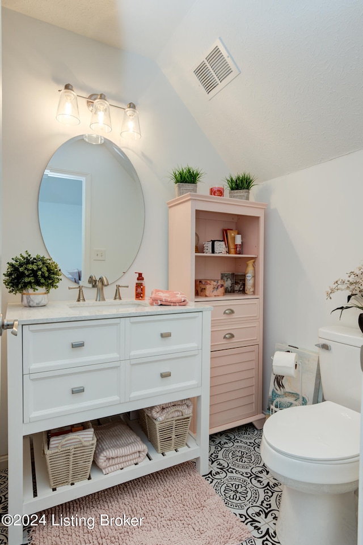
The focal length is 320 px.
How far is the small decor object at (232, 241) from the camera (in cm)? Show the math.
Endpoints: (232, 229), (232, 254)
Actual span ≈ 19.3 cm
Span in the image = 254 − 229 = 25 px
Depth = focal length × actual span ÷ span in the image = 320 × 19.3 ÷ 25 = 247.0 cm
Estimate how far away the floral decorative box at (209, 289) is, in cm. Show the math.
Endpoints: (195, 288), (224, 288)
Actual span ≈ 20.7 cm
Span in the image = 224 − 195 = 29 px
Depth = focal length × actual span ÷ span in the image = 320 × 20.7 ÷ 29 = 228.4 cm
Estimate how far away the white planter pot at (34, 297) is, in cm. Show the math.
Endpoints: (21, 297), (48, 297)
Actual span ≈ 14.1 cm
Span in the image = 48 − 21 = 27 px
Depth = focal length × actual span ÷ span in the image = 320 × 14.1 ÷ 27 = 167.1 cm
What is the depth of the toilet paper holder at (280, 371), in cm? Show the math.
Endpoints: (279, 351), (279, 410)
Actual span ≈ 39.7 cm
Span in the image = 410 − 351 = 59 px
Depth = focal length × actual span ÷ span in the image = 320 × 39.7 ÷ 59 = 215.3 cm
